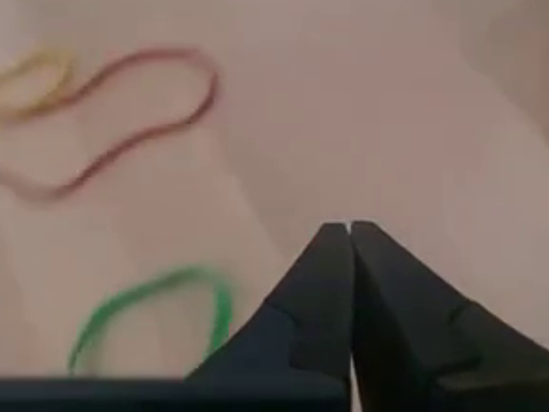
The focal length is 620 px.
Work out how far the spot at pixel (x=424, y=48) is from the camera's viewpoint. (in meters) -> Approx. 0.217 m.
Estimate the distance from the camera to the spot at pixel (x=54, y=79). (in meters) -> Approx. 0.267 m.
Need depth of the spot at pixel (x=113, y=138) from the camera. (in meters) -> Approx. 0.247 m.
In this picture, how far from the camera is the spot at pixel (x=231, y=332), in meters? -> Approx. 0.206 m.
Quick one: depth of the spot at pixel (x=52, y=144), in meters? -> Approx. 0.256 m.
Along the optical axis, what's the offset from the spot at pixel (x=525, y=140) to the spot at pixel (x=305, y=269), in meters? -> Approx. -0.110 m.
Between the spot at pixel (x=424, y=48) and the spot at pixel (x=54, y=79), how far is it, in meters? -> Approx. 0.157 m.
